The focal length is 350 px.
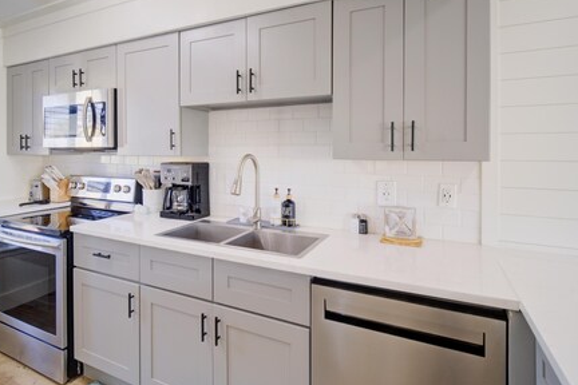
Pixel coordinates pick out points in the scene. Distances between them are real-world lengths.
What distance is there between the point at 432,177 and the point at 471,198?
0.20 m

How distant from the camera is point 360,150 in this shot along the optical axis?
179 cm

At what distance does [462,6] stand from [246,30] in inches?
41.3

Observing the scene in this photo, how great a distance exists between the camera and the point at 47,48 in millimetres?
2505

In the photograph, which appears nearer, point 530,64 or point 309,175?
point 530,64

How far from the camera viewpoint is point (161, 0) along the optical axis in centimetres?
206

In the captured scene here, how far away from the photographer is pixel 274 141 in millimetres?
2279

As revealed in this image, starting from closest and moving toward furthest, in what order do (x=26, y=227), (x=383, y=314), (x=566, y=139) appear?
(x=383, y=314) → (x=566, y=139) → (x=26, y=227)

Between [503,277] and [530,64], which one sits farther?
[530,64]

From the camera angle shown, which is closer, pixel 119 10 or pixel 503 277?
pixel 503 277

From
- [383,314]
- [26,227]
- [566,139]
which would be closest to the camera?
[383,314]

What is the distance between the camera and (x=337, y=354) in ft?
4.98

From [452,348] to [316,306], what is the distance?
49 centimetres

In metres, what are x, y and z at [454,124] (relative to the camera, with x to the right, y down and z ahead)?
(0.72, -0.31, 1.65)

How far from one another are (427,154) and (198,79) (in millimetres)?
1349

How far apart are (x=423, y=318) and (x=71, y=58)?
9.48 feet

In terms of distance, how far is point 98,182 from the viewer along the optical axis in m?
2.77

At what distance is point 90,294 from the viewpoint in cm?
204

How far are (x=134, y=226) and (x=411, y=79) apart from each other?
5.76 feet

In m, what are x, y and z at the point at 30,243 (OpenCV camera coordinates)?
(-1.71, 0.34, 2.10)

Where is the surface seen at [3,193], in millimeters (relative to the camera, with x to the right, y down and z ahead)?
(-2666, 13, 2885)

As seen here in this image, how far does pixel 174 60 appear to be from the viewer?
2.11m

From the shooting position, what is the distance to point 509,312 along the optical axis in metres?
1.32
